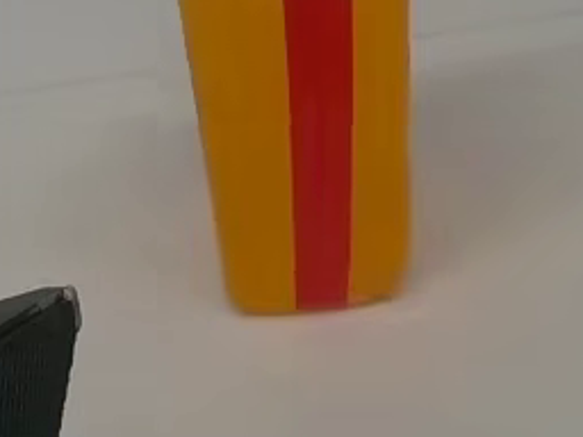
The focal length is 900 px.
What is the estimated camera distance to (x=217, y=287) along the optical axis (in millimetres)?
200

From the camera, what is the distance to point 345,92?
16.7 centimetres

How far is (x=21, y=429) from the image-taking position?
83mm

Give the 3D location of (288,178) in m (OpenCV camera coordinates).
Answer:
(-0.001, -0.008, 0.175)

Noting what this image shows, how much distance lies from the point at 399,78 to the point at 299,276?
0.151 ft

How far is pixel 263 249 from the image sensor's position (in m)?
0.183

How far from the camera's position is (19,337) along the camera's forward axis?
8.3cm

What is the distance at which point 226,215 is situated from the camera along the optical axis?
18.0cm

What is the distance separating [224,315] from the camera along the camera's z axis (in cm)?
19.4

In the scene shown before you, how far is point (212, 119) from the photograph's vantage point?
170 millimetres

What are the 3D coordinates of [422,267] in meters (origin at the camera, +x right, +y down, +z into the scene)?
(0.029, 0.011, 0.201)

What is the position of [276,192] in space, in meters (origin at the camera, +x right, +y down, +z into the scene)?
(-0.003, -0.005, 0.176)

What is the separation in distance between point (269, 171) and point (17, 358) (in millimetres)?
96

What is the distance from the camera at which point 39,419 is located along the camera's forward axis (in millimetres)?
89
